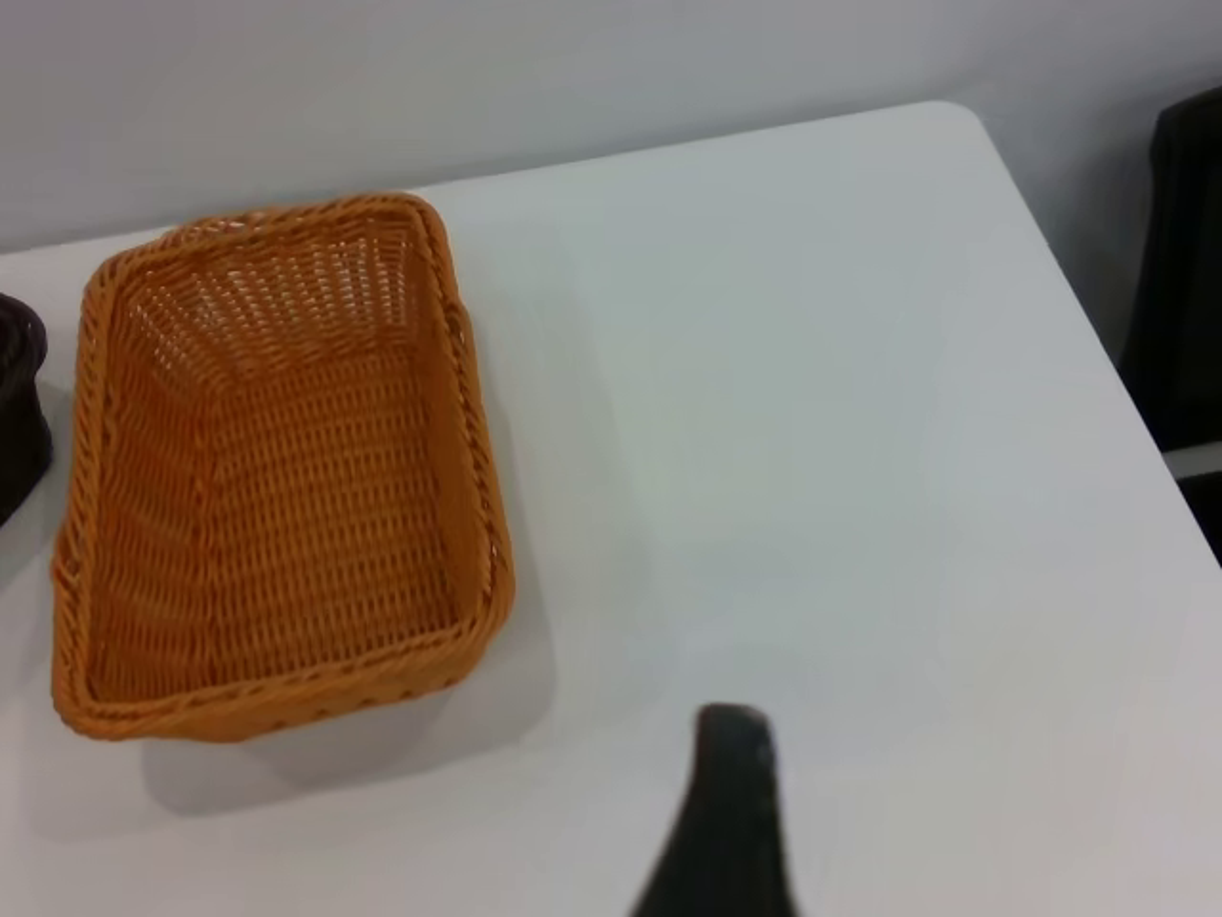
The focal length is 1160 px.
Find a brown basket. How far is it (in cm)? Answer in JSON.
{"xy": [281, 549], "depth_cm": 60.1}
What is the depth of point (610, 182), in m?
0.75
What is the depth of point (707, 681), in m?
0.54
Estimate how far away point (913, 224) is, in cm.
70.3
